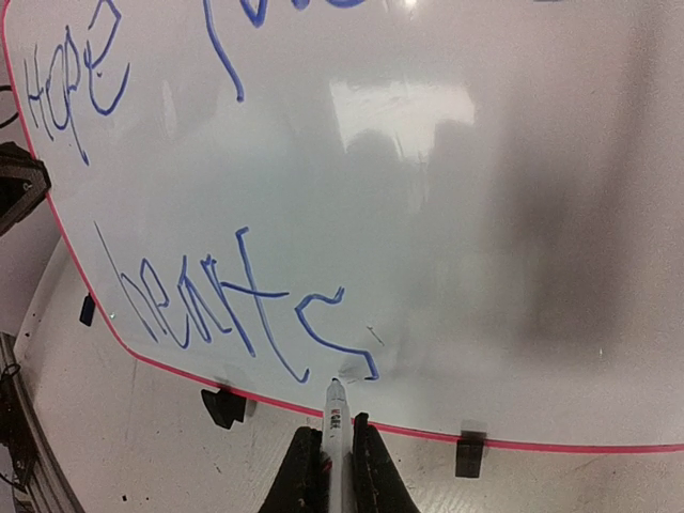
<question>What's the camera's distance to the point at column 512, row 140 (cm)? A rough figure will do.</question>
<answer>About 9 cm from the camera.</answer>
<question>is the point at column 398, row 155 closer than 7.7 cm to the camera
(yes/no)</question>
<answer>No.</answer>
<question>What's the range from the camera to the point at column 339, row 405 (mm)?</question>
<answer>Close to 95 mm.</answer>
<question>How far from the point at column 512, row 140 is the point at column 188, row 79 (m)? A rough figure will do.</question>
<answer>Looks like 0.11 m.</answer>
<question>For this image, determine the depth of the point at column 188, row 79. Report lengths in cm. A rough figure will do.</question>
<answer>Close to 12 cm.</answer>
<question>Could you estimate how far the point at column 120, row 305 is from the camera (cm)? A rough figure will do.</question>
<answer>Roughly 23 cm.</answer>
